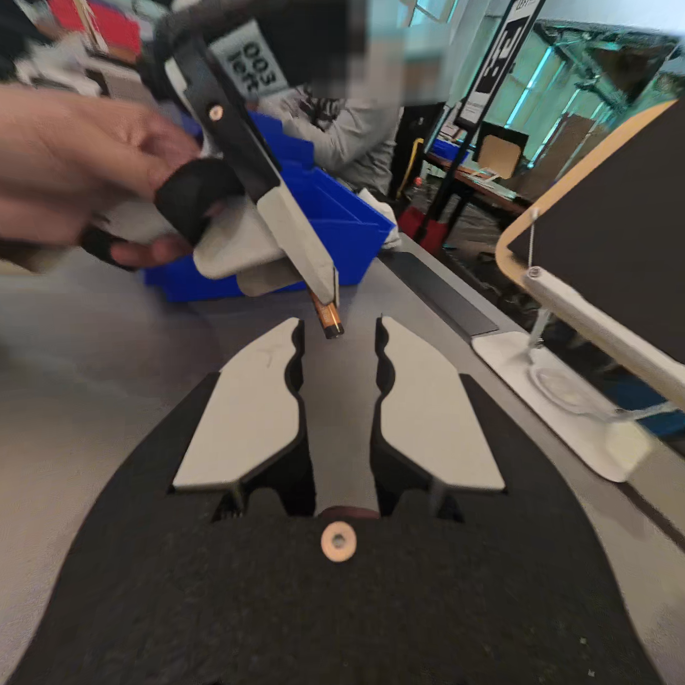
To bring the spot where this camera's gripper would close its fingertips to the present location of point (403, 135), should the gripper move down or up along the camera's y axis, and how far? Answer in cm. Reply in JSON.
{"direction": "up", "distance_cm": 87.6}

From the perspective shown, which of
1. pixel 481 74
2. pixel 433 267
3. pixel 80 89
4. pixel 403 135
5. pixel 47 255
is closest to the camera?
pixel 47 255

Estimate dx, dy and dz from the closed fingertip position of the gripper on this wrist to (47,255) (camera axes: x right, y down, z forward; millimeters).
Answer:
(-178, -43, 31)

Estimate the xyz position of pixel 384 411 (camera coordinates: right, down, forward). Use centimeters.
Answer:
(1.2, 1.9, 7.9)

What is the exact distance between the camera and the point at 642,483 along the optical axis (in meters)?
0.326

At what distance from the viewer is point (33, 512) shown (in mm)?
154

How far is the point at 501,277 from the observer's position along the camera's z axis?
2.757 meters

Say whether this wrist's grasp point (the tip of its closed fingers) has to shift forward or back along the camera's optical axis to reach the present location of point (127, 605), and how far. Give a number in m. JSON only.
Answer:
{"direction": "back", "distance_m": 0.101}

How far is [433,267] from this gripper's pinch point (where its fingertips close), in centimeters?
53.2

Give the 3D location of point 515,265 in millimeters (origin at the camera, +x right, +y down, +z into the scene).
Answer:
(208, -92, 345)

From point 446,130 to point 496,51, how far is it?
2553 millimetres

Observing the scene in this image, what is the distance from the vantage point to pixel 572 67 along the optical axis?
15.727 feet

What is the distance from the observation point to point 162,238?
0.168m

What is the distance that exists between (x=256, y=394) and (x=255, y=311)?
0.262 m

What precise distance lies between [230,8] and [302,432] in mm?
208

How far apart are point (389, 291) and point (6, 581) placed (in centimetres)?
45.2

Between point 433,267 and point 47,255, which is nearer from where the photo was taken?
point 47,255

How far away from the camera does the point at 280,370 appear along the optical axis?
0.307ft

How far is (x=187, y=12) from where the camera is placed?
149 mm

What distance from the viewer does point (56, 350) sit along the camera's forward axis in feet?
0.730

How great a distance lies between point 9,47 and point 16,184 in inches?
54.27

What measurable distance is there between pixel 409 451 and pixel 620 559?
328 millimetres

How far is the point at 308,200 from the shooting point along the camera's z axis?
512 mm

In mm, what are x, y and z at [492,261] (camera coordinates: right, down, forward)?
(1464, -787, 2799)

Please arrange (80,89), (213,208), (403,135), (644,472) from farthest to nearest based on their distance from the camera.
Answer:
(403,135) > (80,89) > (644,472) > (213,208)

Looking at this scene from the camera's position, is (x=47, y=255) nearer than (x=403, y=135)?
Yes
